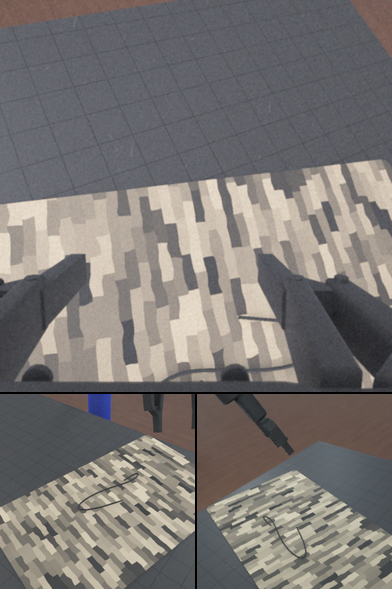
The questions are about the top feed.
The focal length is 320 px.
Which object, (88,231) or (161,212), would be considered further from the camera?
(161,212)

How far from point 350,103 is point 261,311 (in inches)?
11.38

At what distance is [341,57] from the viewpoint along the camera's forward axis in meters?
0.43

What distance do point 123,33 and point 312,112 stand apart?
245 millimetres

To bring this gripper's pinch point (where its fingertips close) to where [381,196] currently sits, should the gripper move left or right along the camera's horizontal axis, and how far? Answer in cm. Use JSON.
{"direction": "right", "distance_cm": 22.4}

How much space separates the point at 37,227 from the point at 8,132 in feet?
0.33

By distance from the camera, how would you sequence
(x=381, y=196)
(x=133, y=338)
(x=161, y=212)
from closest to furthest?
(x=133, y=338) → (x=161, y=212) → (x=381, y=196)

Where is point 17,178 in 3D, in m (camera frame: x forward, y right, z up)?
(0.288, -0.163, 0.016)

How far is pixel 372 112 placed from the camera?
1.346 ft

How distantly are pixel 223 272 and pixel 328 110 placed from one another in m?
0.25

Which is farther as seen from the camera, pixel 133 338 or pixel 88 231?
pixel 88 231

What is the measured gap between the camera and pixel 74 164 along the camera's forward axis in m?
0.30

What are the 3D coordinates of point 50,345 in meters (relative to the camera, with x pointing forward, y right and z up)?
(0.248, -0.114, -0.117)

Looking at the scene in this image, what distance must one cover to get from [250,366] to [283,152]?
0.727ft

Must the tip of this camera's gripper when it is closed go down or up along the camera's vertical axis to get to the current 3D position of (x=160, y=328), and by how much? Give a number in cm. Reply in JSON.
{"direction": "down", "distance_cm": 8.1}

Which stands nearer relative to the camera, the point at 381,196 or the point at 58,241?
the point at 58,241

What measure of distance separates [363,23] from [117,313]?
1.691 ft

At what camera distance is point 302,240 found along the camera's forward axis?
1.066ft

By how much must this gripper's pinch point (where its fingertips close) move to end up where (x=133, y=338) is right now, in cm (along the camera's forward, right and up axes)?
(12.2, -4.1, -8.6)

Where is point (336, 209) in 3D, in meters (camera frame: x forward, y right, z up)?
(0.346, 0.154, -0.015)

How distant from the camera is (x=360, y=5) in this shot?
1.60m

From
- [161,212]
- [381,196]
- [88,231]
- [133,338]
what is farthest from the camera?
[381,196]

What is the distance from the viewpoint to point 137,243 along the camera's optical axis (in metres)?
0.29

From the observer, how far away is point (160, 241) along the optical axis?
294 millimetres

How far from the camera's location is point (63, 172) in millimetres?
299

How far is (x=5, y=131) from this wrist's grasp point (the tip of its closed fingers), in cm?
25.2

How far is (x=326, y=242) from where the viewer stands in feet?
1.08
